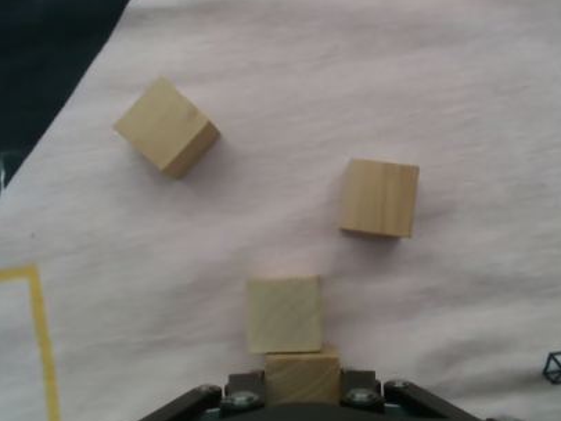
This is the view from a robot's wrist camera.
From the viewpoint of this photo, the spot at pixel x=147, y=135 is 27 centimeters away.
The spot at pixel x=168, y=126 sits 27 centimeters from the camera.
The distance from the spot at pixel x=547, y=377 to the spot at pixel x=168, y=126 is 20 centimeters.
